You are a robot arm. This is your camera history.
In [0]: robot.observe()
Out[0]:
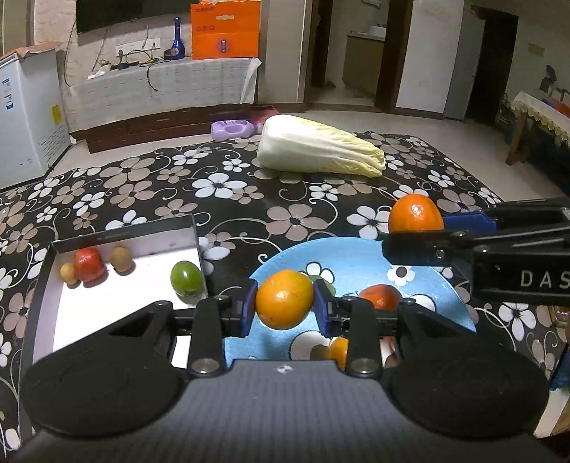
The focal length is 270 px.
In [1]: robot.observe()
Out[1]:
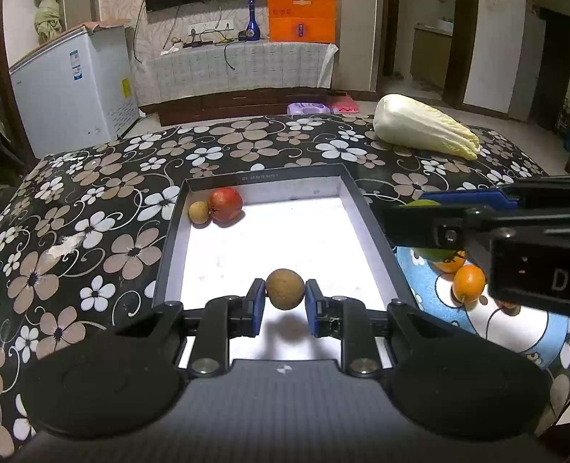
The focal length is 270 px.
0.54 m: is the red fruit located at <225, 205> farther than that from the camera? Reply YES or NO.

NO

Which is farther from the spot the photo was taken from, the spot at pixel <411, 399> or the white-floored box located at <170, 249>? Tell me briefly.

Looks like the white-floored box located at <170, 249>.

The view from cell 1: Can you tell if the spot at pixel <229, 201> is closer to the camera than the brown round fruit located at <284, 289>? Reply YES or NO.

NO

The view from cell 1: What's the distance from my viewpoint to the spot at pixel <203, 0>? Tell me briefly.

Its depth is about 1.29 m.

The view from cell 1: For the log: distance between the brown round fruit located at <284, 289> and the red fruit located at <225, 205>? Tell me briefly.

0.14 m or so.

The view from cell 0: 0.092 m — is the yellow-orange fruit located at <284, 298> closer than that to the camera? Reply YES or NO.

NO

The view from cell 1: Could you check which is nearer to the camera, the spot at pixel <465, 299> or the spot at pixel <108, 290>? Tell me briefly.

The nearer one is the spot at pixel <465, 299>.

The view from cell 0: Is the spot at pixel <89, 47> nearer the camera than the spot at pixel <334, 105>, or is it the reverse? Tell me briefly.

I'd say the spot at pixel <89, 47>.

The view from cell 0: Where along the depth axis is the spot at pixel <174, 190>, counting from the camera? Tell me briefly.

Somewhere near 0.36 m.

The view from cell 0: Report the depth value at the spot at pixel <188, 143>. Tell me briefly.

It's 1.51 m away.

